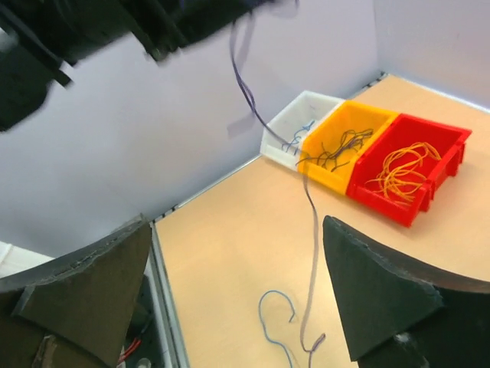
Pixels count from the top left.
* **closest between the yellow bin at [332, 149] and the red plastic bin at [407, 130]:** the red plastic bin
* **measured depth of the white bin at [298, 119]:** 0.745 meters
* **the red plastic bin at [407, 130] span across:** 0.131 meters
